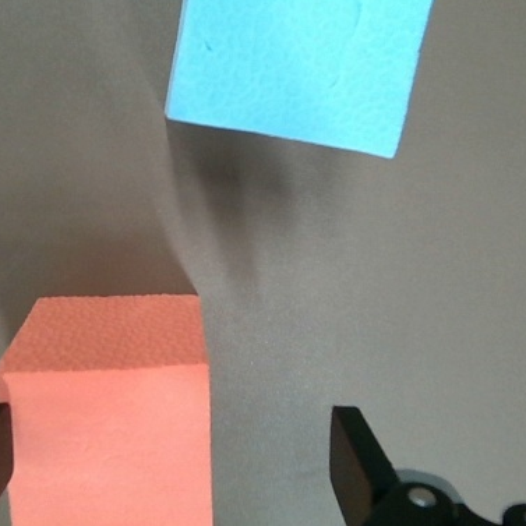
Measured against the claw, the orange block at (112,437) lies left.
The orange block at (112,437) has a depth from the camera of 14.9 cm.
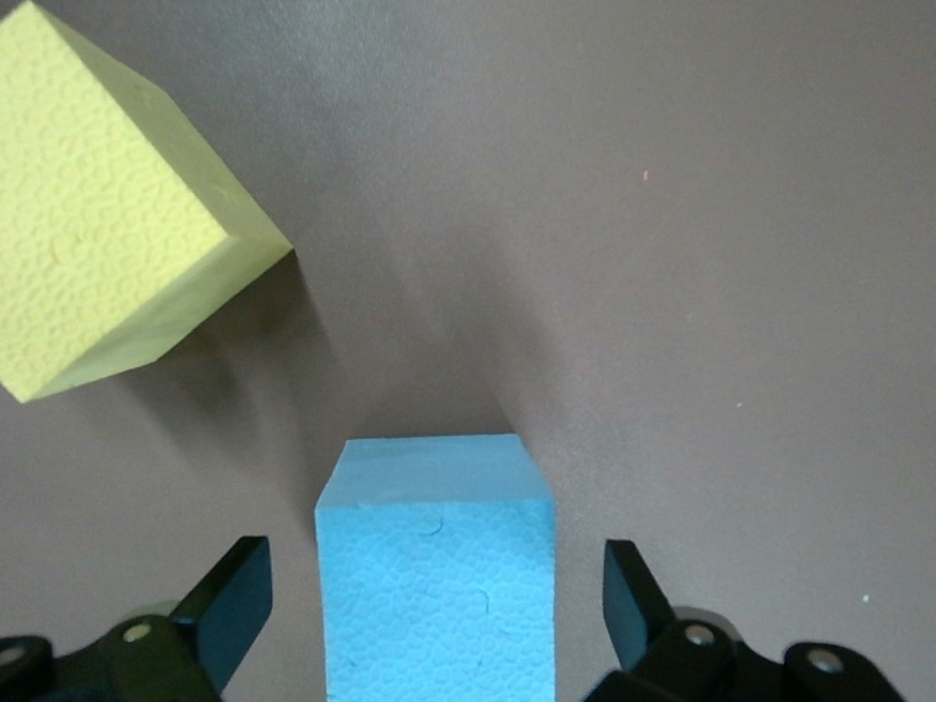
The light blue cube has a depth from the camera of 14.0 cm.
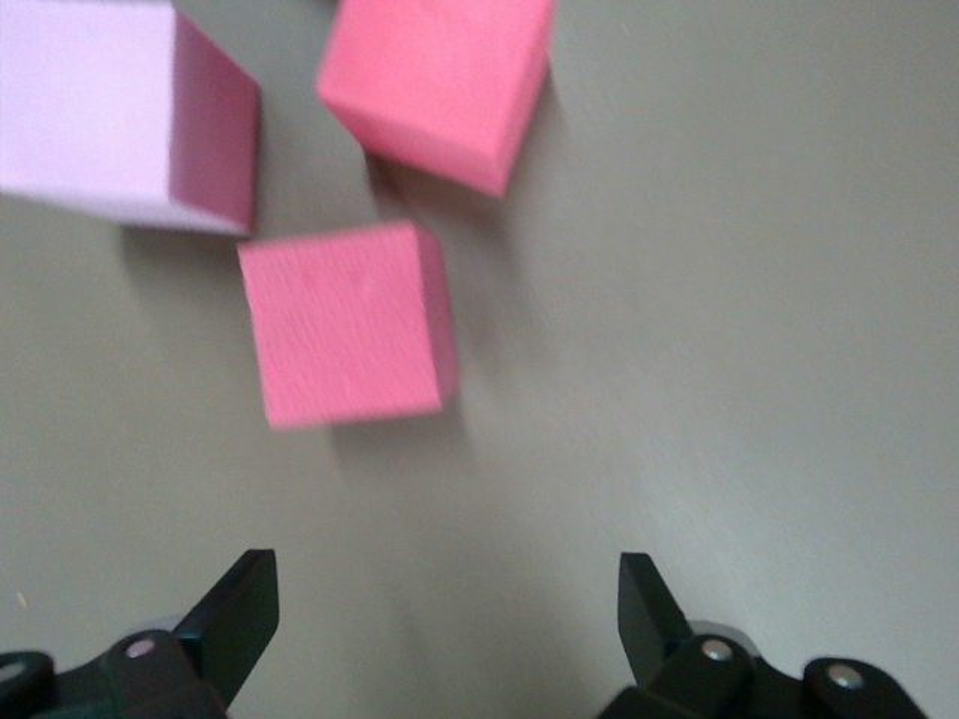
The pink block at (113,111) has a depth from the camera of 18.5 cm.
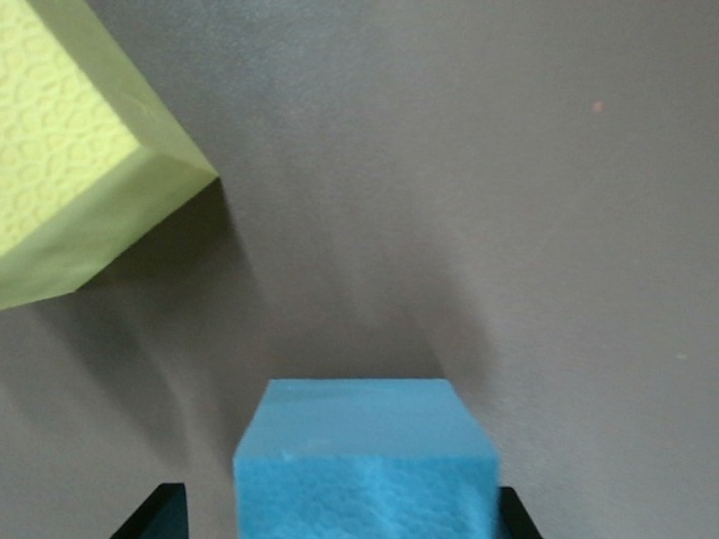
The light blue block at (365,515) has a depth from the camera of 11.4 cm.
